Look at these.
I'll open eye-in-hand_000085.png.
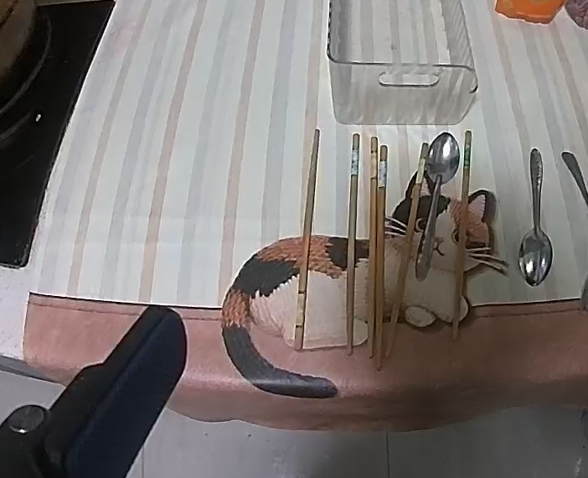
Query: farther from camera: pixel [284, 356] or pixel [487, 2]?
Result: pixel [487, 2]
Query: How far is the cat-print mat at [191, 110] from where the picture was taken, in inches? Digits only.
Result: 22.9
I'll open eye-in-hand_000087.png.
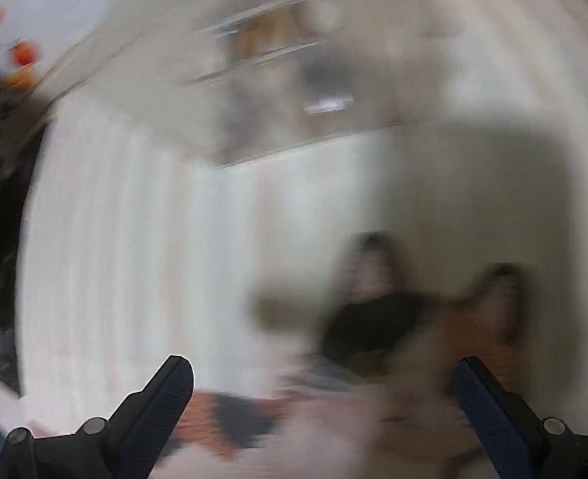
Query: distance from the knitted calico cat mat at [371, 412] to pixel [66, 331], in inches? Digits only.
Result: 10.3
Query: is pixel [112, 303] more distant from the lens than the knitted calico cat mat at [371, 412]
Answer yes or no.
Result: Yes.
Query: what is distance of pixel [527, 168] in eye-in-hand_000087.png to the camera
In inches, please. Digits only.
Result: 4.9
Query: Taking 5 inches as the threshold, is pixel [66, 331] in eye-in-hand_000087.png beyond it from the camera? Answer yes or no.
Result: Yes.
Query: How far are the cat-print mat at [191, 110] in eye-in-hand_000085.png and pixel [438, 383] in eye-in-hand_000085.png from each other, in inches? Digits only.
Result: 15.7
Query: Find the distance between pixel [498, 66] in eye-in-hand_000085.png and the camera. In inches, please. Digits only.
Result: 22.8
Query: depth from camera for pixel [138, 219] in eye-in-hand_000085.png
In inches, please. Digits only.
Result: 21.0
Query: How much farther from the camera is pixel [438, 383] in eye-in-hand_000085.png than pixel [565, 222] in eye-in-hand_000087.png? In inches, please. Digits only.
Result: 13.3
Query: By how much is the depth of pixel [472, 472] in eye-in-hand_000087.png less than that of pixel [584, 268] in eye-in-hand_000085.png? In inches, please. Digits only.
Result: 14.8
